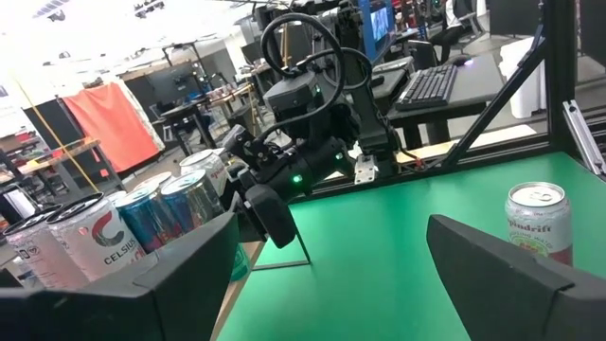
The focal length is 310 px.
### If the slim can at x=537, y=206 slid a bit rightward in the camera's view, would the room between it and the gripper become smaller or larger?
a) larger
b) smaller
a

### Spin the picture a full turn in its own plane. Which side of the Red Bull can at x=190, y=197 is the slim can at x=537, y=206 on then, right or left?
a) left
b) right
b

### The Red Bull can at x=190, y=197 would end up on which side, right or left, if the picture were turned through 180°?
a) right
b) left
a

